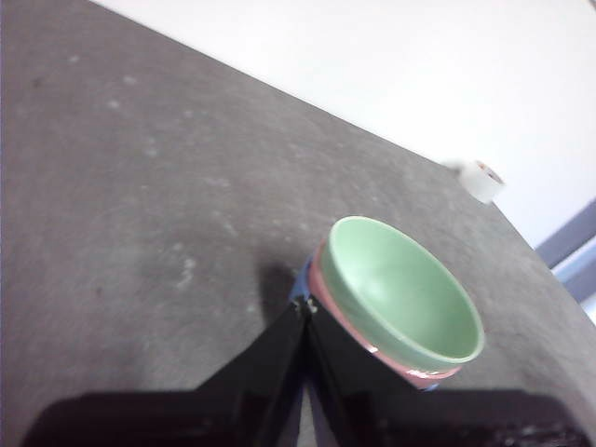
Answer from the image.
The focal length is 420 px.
[request] Quick one: lateral offset from the jaws to the green bowl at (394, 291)? A rough figure will do. Reply in plain English.
[reply] The TCP must translate sideways to align with the green bowl, by 3 in right.
[request] If the hand keeps moving straight where it points, how far until the fingertips are level with the green bowl? A rough figure will do. Reply in plain English.
[reply] The forward offset of the green bowl from the gripper's fingertips along the gripper's axis is 10 in.
